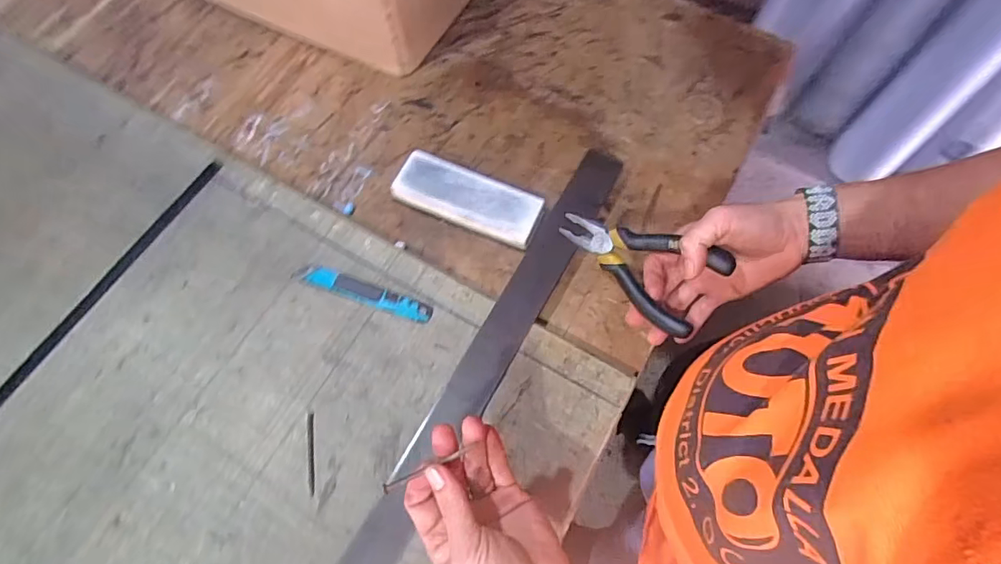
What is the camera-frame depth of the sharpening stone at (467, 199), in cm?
61.1
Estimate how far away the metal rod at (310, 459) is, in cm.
49.7
